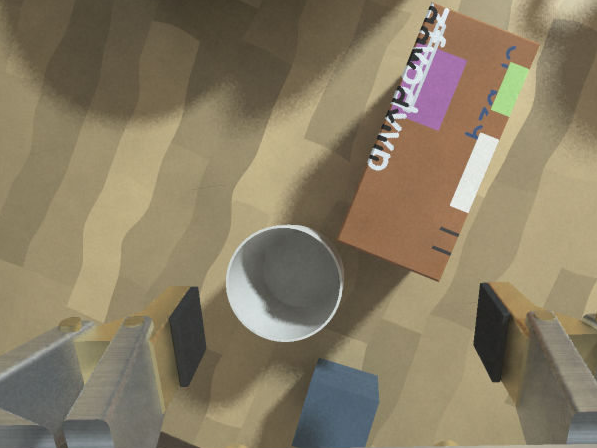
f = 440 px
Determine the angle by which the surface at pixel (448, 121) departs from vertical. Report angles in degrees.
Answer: 90°
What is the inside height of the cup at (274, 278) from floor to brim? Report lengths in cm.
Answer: 4.7 cm
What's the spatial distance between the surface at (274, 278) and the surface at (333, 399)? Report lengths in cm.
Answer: 6.8 cm
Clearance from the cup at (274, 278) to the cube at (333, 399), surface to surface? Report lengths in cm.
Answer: 2.5 cm
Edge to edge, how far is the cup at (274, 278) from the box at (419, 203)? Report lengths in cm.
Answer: 0.5 cm
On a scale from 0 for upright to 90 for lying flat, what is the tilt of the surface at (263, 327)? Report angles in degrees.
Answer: 1°
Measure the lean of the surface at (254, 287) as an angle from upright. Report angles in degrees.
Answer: 6°
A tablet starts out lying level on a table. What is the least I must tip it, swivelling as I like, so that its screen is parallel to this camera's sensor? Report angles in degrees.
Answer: 9°
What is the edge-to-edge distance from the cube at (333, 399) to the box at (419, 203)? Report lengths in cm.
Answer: 6.6 cm
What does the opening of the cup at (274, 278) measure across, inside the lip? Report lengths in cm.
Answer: 4.7 cm
